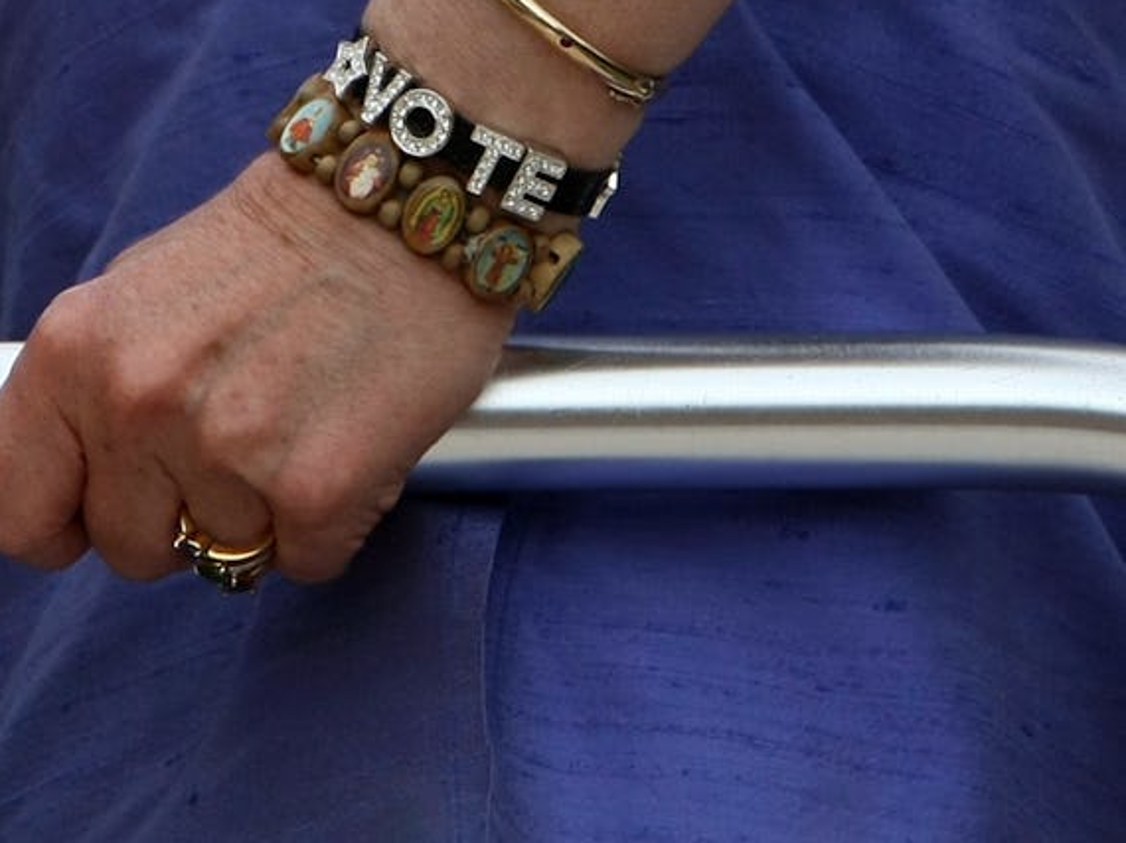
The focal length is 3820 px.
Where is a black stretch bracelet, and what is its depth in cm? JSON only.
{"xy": [504, 170], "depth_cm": 73.1}
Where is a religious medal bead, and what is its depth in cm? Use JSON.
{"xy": [309, 125], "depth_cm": 73.9}
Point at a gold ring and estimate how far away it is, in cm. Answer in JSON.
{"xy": [222, 557], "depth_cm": 74.7}
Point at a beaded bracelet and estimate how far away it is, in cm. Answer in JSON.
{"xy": [419, 202], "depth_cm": 72.9}
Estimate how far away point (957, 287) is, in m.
0.784
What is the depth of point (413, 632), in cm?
75.3
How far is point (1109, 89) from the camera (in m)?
0.804
